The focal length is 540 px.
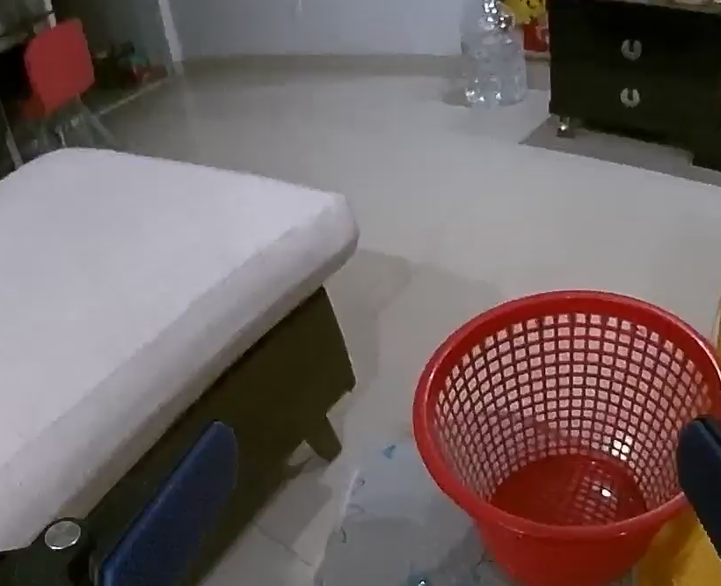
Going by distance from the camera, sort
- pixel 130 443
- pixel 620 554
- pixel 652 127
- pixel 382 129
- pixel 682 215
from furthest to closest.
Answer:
pixel 382 129, pixel 652 127, pixel 682 215, pixel 130 443, pixel 620 554

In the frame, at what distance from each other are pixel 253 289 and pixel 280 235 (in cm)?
6.2

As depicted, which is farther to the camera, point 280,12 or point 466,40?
point 280,12

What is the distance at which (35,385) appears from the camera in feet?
1.31

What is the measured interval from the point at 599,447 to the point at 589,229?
780 millimetres

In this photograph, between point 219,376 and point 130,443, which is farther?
point 219,376

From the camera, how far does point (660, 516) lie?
0.23 m

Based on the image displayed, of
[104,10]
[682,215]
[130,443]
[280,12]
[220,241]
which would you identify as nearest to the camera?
[130,443]

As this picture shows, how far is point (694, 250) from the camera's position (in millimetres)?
986

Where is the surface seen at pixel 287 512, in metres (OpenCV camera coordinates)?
(-0.115, 0.317, 0.742)

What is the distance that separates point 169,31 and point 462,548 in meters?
3.70

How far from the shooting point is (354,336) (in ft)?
3.30

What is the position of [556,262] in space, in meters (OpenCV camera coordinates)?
(0.396, -0.061, 1.052)

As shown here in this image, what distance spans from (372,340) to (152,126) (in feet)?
6.73

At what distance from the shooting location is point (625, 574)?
0.36 meters

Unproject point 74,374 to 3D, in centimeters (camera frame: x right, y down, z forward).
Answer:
(-24.1, 6.8, 40.5)

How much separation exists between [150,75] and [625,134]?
324.9 cm

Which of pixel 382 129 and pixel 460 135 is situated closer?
pixel 460 135

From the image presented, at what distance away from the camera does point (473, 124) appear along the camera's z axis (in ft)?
5.48

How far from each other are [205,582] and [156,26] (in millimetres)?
3644

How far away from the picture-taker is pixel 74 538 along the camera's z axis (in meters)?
0.07

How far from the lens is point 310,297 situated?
1.950ft

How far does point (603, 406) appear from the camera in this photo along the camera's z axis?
418 mm
